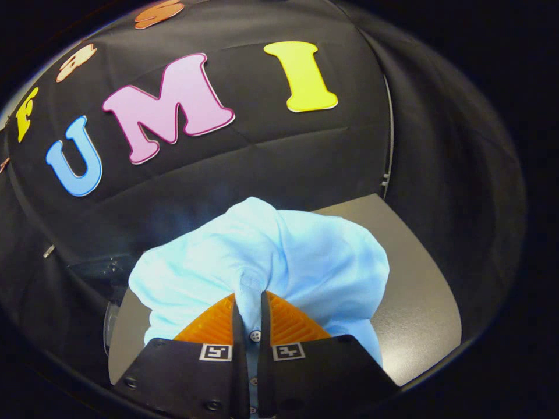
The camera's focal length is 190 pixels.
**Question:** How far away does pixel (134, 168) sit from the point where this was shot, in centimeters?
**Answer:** 48

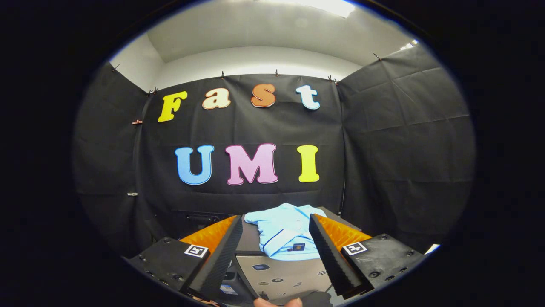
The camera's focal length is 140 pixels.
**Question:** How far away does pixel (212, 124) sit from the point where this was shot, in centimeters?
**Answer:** 97

